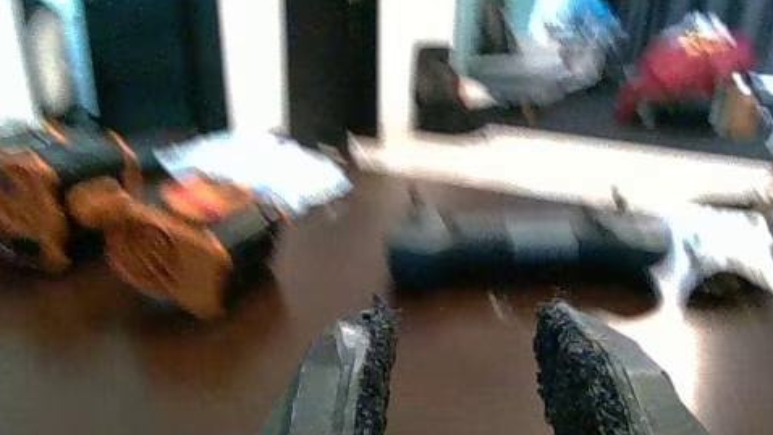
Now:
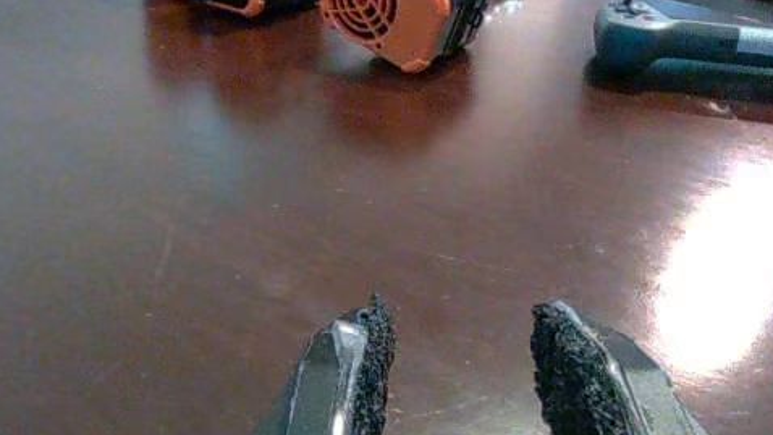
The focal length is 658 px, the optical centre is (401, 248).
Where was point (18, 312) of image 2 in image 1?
out of view
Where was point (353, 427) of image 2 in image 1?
on the gripper
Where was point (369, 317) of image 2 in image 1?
on the gripper
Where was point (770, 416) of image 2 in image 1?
out of view
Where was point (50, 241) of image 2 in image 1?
out of view
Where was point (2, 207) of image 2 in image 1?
out of view
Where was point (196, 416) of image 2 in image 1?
out of view
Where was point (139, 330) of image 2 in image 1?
out of view
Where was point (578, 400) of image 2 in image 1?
on the gripper
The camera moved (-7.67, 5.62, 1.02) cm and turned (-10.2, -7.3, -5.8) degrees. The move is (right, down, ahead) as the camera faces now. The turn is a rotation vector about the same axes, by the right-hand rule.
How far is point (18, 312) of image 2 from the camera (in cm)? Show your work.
In image 1: out of view, so can't triangulate
Depth ~ 19.8 cm
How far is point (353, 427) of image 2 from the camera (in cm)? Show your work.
In image 1: it moves with the camera, so can't triangulate
Depth ~ 7.8 cm
